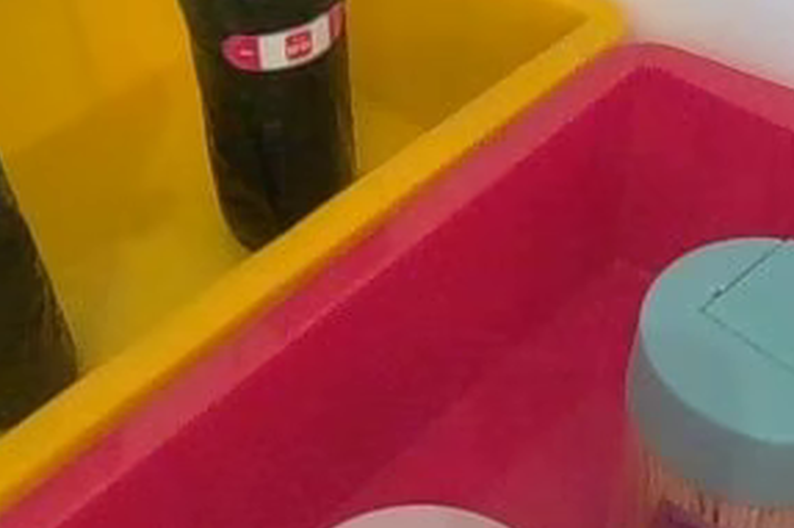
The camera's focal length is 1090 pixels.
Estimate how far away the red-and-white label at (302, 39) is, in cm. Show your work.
True span ≈ 3.1 cm
Edges: (230, 62), (343, 27)
Apparent span = √((343 − 230)² + (62 − 27)²) = 118 px
Depth = focal length × true span ÷ apparent span = 1090 × 3.1 ÷ 118 = 28.6 cm
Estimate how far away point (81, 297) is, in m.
0.325
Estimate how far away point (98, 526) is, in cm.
20.2
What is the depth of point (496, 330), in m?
0.285
